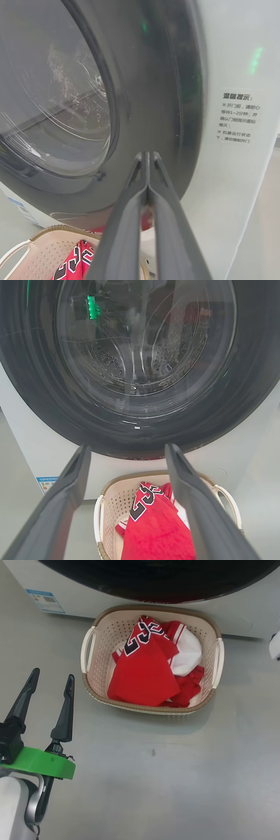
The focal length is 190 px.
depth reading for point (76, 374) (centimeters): 36
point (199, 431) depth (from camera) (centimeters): 38
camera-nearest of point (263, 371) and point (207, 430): point (263, 371)
